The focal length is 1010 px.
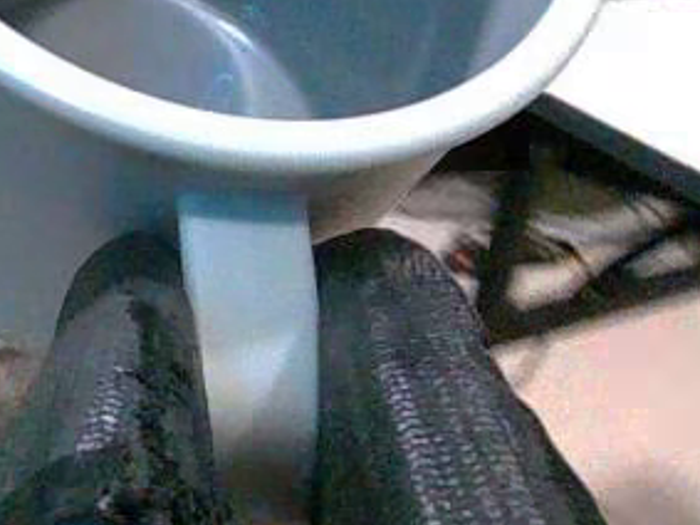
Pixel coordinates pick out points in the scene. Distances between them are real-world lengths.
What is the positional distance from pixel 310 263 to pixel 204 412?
0.059 feet

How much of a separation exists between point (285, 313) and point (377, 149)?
0.58 inches

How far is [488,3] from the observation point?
117 millimetres

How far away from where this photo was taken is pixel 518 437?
2.62 inches

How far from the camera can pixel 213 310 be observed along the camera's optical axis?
7.8 centimetres

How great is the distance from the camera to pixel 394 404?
0.222ft

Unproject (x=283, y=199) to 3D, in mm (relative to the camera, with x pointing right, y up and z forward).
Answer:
(-6, 5, 82)

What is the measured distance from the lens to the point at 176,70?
0.157 m

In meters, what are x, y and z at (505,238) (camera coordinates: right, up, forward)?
(0.100, 0.016, 0.693)

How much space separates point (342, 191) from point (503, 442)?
2.7cm

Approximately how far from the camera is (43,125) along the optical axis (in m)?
0.076

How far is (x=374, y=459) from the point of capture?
6.6 centimetres

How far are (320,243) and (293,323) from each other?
1.7 centimetres

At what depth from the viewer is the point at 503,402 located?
7.0cm

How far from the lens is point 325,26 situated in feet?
0.503

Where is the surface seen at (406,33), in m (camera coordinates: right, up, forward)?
(0.008, 0.032, 0.140)
